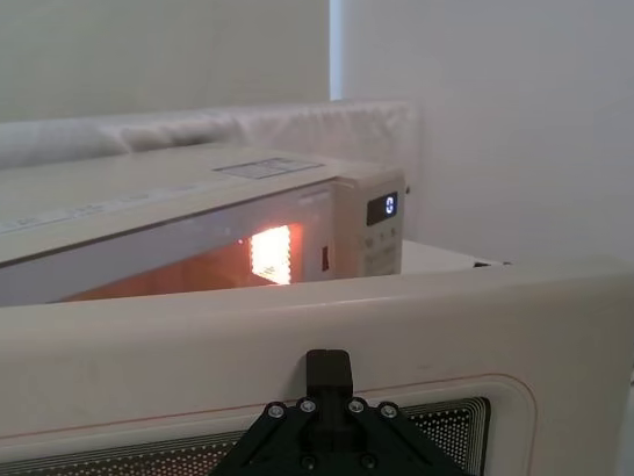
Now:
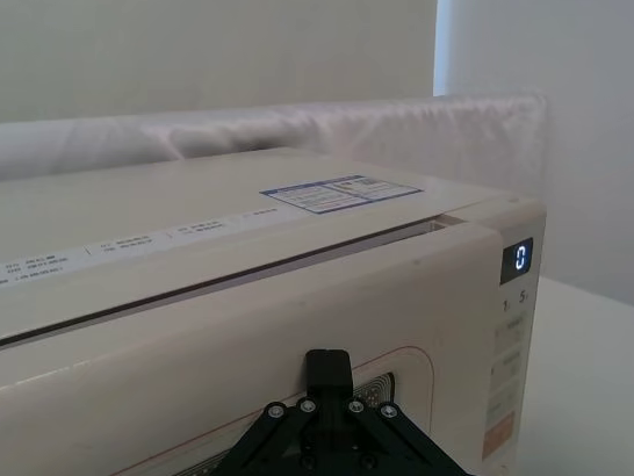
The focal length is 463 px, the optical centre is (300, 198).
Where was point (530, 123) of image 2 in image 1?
[408, 122]
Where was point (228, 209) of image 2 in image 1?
[193, 179]
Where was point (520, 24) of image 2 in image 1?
[397, 42]
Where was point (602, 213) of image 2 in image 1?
[464, 192]
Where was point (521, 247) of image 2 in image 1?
[390, 198]
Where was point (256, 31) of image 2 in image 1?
[181, 46]
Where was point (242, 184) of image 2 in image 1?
[193, 165]
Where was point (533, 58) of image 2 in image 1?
[408, 70]
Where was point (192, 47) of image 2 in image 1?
[127, 59]
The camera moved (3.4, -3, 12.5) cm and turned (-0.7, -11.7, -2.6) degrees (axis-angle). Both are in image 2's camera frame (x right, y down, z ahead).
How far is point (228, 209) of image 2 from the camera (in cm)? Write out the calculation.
In image 1: (193, 179)
Lens distortion: small
Without the rotation = (193, 179) rotated by (0.7, 11.7, 2.6) degrees = (290, 171)
Disparity in x = 290 − 228 = 62 px
Pixels from centre = 290 − 300 = -10 px
Depth = (focal length × move right − pixels from centre × move ahead) ÷ disparity = (463 × 3.4 − (-10) × 12.5) ÷ 62 = (1574.2 − (-125)) ÷ 62 = 1699.2 ÷ 62 = 27.4 cm
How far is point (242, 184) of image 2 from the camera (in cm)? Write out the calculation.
In image 1: (193, 165)
Lens distortion: small
Without the rotation = (193, 165) rotated by (0.7, 11.7, 2.6) degrees = (291, 158)
Disparity in x = 291 − 242 = 49 px
Pixels from centre = 291 − 300 = -9 px
Depth = (focal length × move right − pixels from centre × move ahead) ÷ disparity = (463 × 3.4 − (-9) × 12.5) ÷ 49 = (1574.2 − (-112.5)) ÷ 49 = 1686.7 ÷ 49 = 34.4 cm
